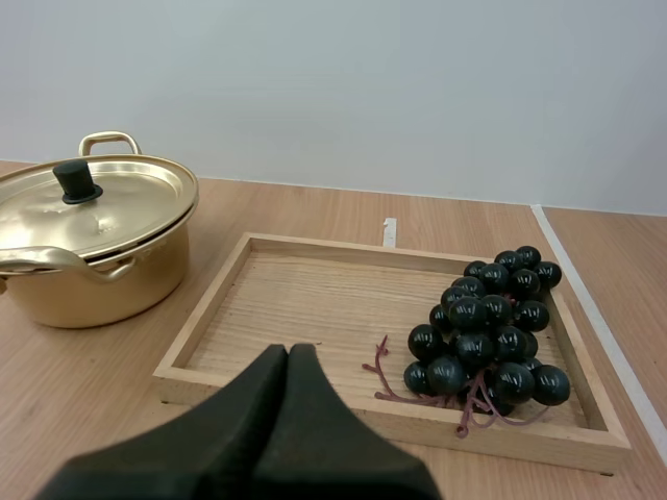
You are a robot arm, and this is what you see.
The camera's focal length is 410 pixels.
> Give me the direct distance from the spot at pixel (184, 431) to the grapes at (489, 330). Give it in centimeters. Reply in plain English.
20.4 centimeters or so.
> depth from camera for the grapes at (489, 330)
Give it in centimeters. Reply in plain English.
Maybe 23.4 centimeters.
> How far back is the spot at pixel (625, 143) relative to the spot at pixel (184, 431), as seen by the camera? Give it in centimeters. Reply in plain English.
That's about 34.8 centimeters.
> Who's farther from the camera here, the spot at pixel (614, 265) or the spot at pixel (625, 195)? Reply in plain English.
That's the spot at pixel (625, 195).
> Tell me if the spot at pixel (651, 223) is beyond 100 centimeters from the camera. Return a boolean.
false
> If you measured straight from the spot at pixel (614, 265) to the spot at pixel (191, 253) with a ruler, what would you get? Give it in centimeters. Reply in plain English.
Looks like 39.3 centimeters.
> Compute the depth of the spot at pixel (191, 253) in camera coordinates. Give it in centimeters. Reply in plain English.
About 37.4 centimeters from the camera.
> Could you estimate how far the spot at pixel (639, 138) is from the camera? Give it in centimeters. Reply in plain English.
About 40.6 centimeters from the camera.
